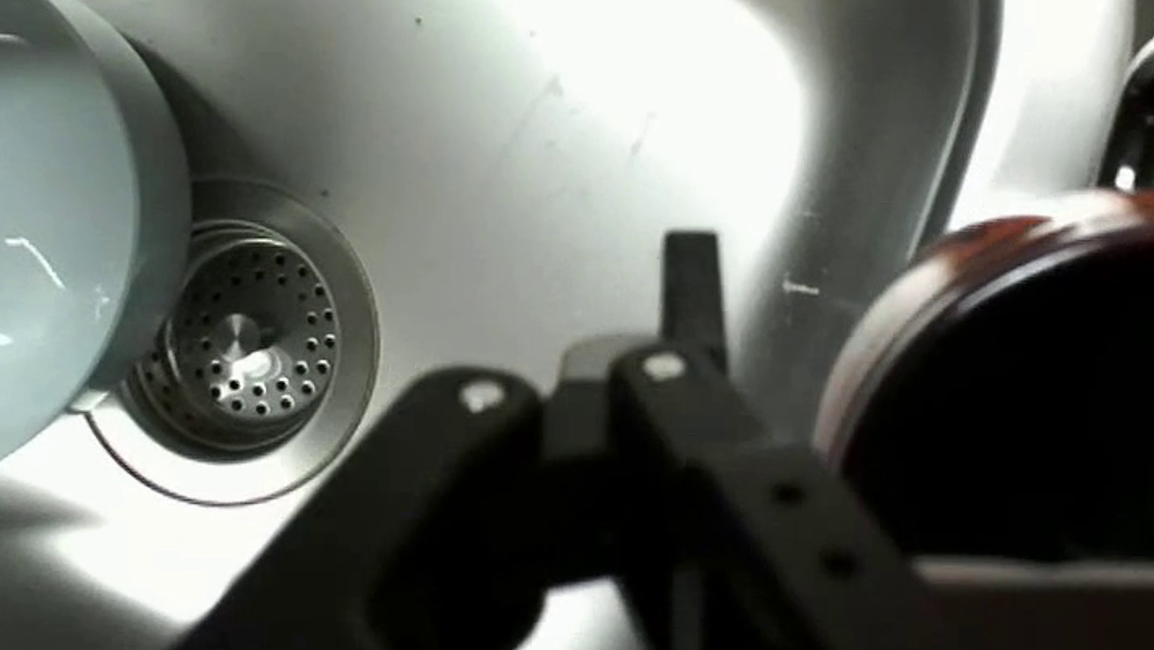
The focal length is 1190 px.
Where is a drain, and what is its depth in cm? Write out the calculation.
Position in the image: (232, 415)
Opposite edges: (186, 498), (318, 216)
Size in the image = sqrt((318 - 186)**2 + (498 - 216)**2) = 311 px
True size ~ 11.6 cm
Depth = focal length * true size / size in the image = 1190 * 11.6 / 311 = 44.4 cm
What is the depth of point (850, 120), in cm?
37.4
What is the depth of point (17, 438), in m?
0.383
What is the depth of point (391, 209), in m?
0.426
